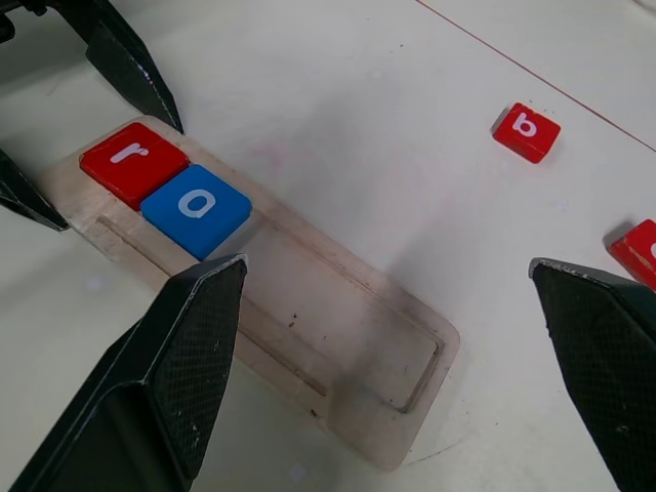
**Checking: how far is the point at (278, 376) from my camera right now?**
5.6 in

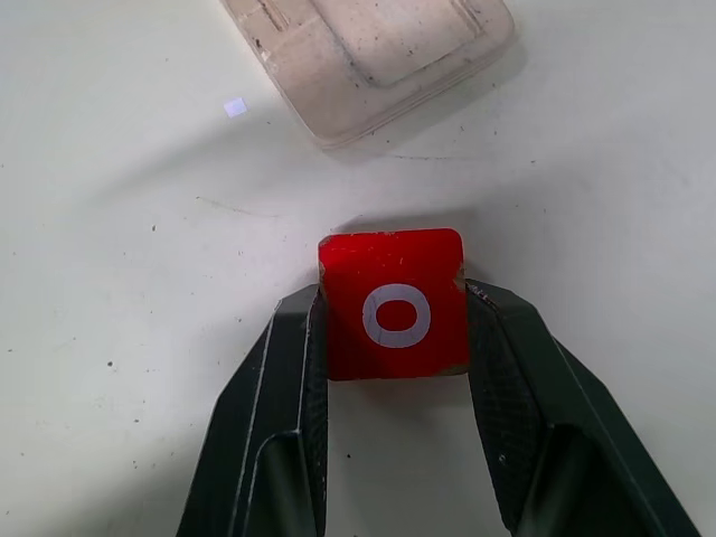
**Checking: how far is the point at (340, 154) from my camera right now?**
4.6 in

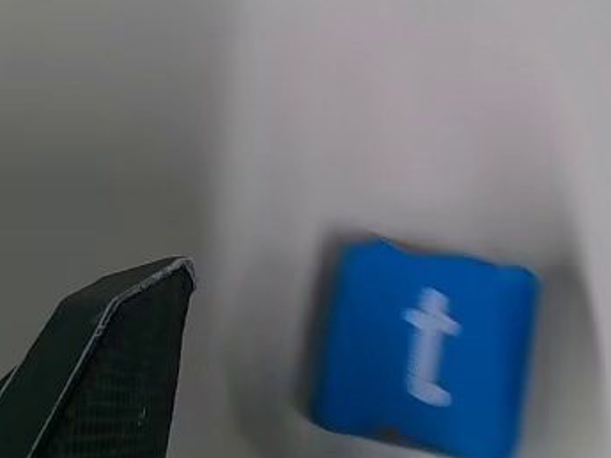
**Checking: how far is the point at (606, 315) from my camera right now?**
5.1 in

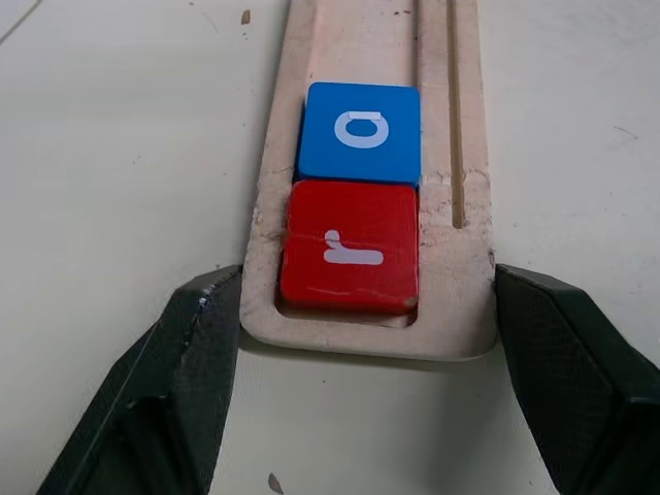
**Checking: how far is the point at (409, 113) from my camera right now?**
4.4 in

